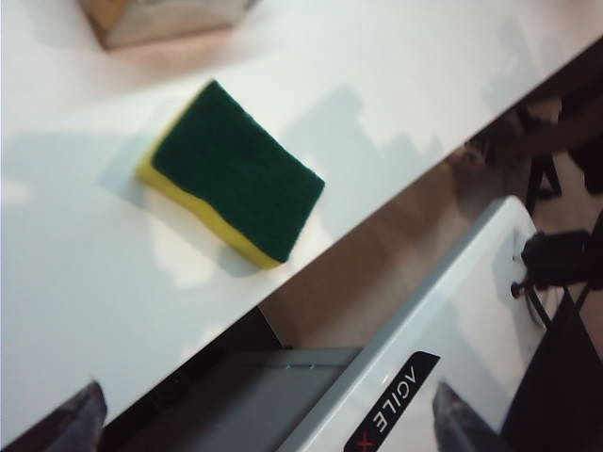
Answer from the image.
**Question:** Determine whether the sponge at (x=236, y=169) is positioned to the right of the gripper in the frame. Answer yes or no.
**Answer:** no

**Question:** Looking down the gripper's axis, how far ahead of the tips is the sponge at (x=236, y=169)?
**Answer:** That'd be 17.6 cm.

